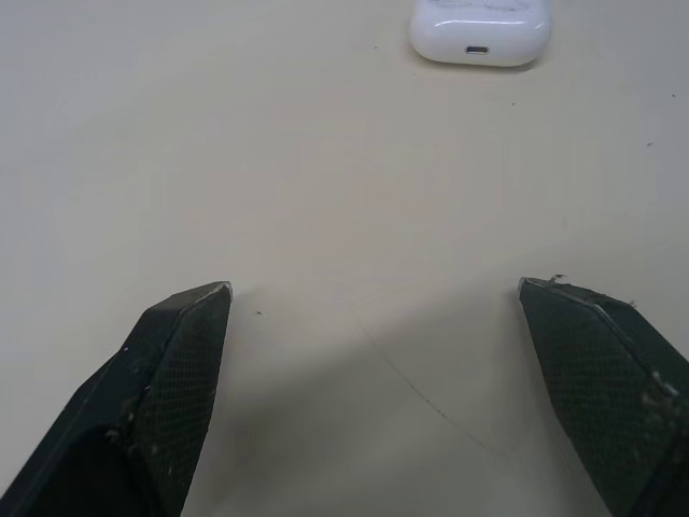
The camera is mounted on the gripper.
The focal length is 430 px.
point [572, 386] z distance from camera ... 7.7 centimetres
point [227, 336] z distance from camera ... 10.4 centimetres
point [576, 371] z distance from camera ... 7.6 centimetres
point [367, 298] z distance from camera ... 10.7 centimetres
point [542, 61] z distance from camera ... 14.3 centimetres
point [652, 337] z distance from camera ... 6.5 centimetres
